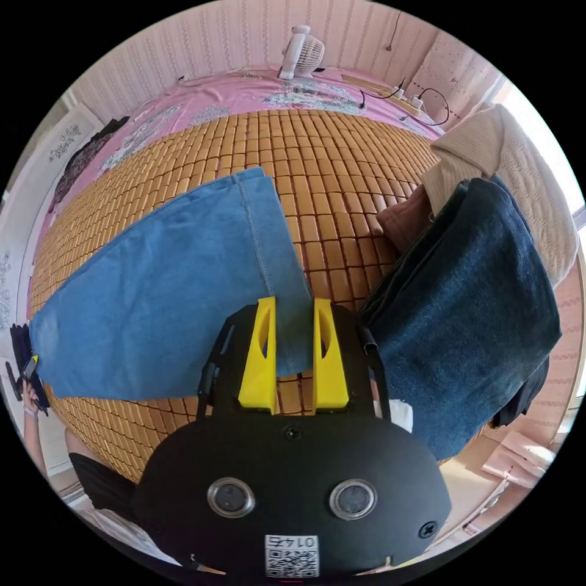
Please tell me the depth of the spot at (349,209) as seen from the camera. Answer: Roughly 18.4 centimeters
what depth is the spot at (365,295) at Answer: Roughly 16.6 centimeters
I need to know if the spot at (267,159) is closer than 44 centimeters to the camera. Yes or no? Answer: Yes
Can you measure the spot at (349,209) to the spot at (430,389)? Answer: Roughly 20.3 centimeters
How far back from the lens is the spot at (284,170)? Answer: Roughly 19.1 centimeters
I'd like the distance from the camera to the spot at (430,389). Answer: Roughly 9.9 centimeters
